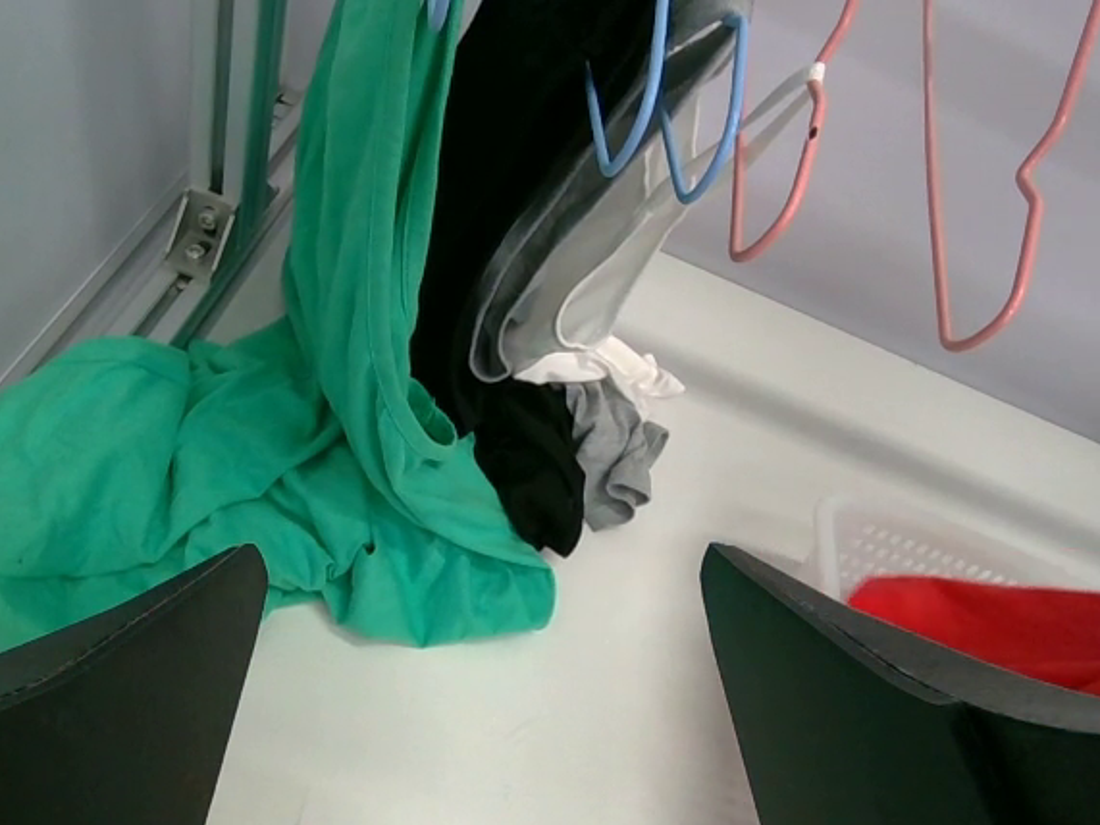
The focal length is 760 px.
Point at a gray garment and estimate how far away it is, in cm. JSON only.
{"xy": [621, 444], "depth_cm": 54.5}
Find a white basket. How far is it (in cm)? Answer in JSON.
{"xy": [864, 538], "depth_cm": 50.4}
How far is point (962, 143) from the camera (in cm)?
68.6
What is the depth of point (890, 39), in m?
0.634
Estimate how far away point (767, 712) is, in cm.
11.7
